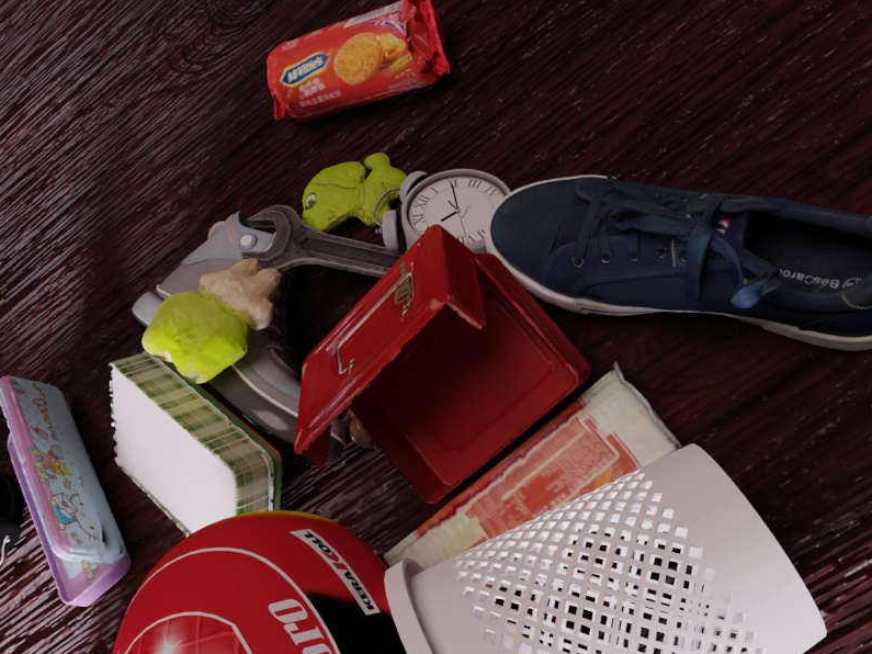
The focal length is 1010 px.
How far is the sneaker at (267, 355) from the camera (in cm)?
86.4
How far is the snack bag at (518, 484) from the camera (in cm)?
72.4
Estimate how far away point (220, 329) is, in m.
0.789
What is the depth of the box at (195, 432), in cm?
84.2
